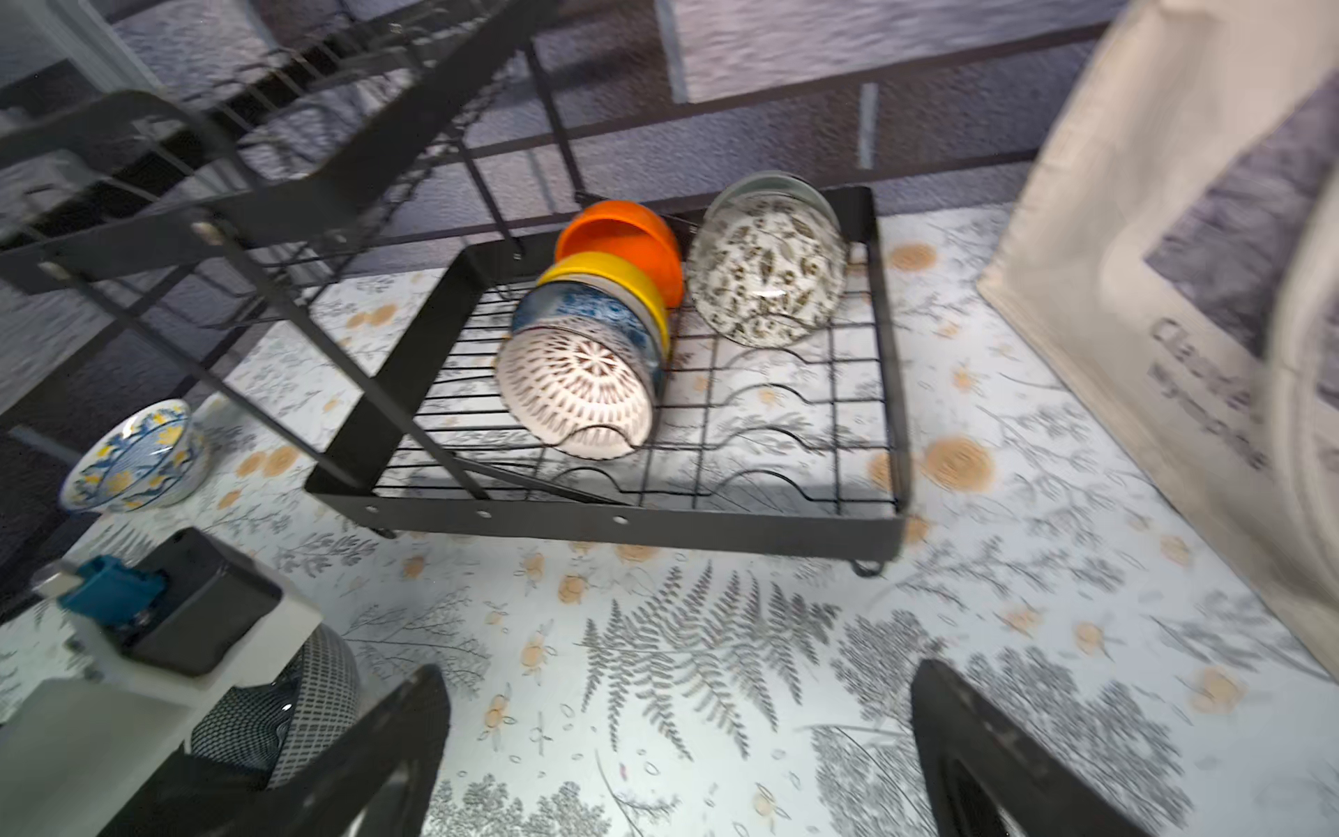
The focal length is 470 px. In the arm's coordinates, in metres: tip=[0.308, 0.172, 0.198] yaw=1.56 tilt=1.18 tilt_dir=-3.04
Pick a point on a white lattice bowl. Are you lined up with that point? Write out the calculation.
White lattice bowl: at (579, 390)
Spot straight below the gripper: (772, 783)
Gap right in the image ≈ -0.123 m
Gap up in the image ≈ 0.242 m
Image right, in the arm's axes = (cos(yaw), sin(yaw)) = (cos(1.56), sin(1.56)) = (0.011, 1.000)
Image up, in the arm's axes = (-sin(yaw), cos(yaw)) = (-1.000, 0.011)
Move = gap right × image right + gap up × image up = -0.123 × (0.011, 1.000) + 0.242 × (-1.000, 0.011) = (-0.243, -0.120) m
Goal = tip + move = (0.308, 0.172) + (-0.243, -0.120) = (0.065, 0.052) m
Distance to move = √((-0.243)² + (-0.120)²) = 0.271 m
Lined up (within 0.02 m)? 0.271 ≥ 0.02, so no
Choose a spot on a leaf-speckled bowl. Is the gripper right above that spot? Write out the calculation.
Leaf-speckled bowl: at (768, 267)
Spot straight below the gripper: (772, 783)
Gap right in the image ≈ 0.040 m
Gap up in the image ≈ 0.291 m
Image right, in the arm's axes = (cos(yaw), sin(yaw)) = (cos(1.56), sin(1.56)) = (0.011, 1.000)
Image up, in the arm's axes = (-sin(yaw), cos(yaw)) = (-1.000, 0.011)
Move = gap right × image right + gap up × image up = 0.040 × (0.011, 1.000) + 0.291 × (-1.000, 0.011) = (-0.291, 0.043) m
Goal = tip + move = (0.308, 0.172) + (-0.291, 0.043) = (0.017, 0.215) m
Distance to move = √((-0.291)² + 0.043²) = 0.294 m
Lined up (within 0.02 m)? 0.294 ≥ 0.02, so no
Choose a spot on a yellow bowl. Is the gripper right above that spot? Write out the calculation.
Yellow bowl: at (618, 274)
Spot straight below the gripper: (772, 783)
Gap right in the image ≈ -0.065 m
Gap up in the image ≈ 0.267 m
Image right, in the arm's axes = (cos(yaw), sin(yaw)) = (cos(1.56), sin(1.56)) = (0.011, 1.000)
Image up, in the arm's axes = (-sin(yaw), cos(yaw)) = (-1.000, 0.011)
Move = gap right × image right + gap up × image up = -0.065 × (0.011, 1.000) + 0.267 × (-1.000, 0.011) = (-0.268, -0.062) m
Goal = tip + move = (0.308, 0.172) + (-0.268, -0.062) = (0.040, 0.110) m
Distance to move = √((-0.268)² + (-0.062)²) = 0.275 m
Lined up (within 0.02 m)? 0.275 ≥ 0.02, so no
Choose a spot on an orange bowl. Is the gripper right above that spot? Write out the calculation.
Orange bowl: at (623, 230)
Spot straight below the gripper: (772, 783)
Gap right in the image ≈ -0.071 m
Gap up in the image ≈ 0.339 m
Image right, in the arm's axes = (cos(yaw), sin(yaw)) = (cos(1.56), sin(1.56)) = (0.011, 1.000)
Image up, in the arm's axes = (-sin(yaw), cos(yaw)) = (-1.000, 0.011)
Move = gap right × image right + gap up × image up = -0.071 × (0.011, 1.000) + 0.339 × (-1.000, 0.011) = (-0.340, -0.067) m
Goal = tip + move = (0.308, 0.172) + (-0.340, -0.067) = (-0.032, 0.105) m
Distance to move = √((-0.340)² + (-0.067)²) = 0.347 m
Lined up (within 0.02 m)? 0.347 ≥ 0.02, so no
